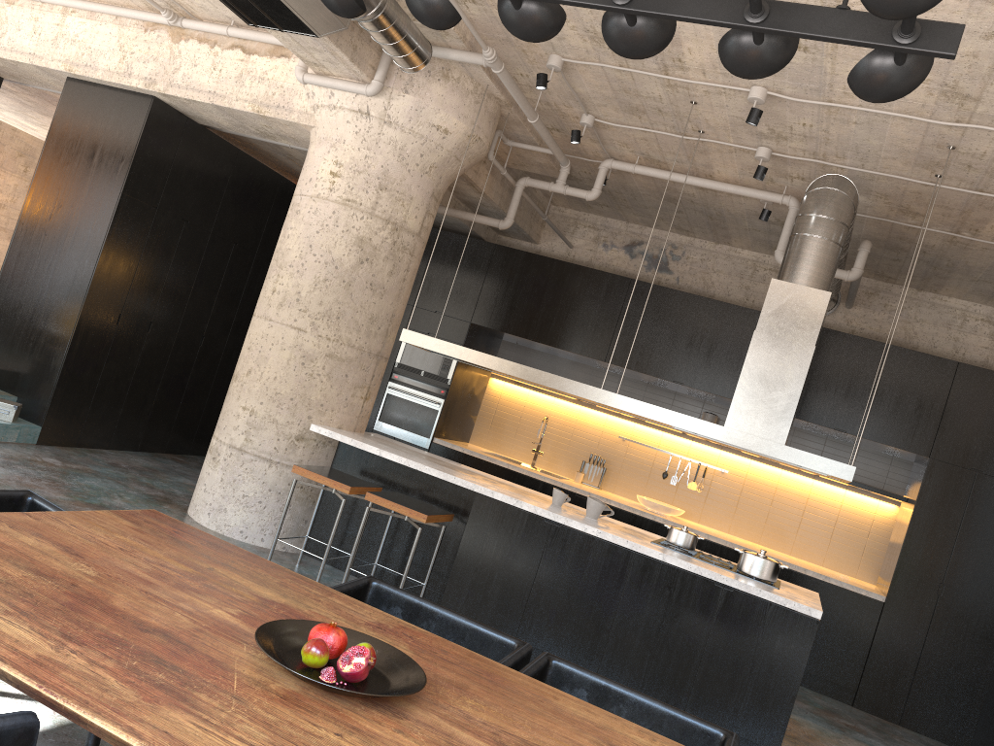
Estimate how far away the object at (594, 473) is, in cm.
903.3
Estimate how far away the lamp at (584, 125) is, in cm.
656.6
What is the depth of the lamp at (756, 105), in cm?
518.4
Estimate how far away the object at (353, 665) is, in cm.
207.4
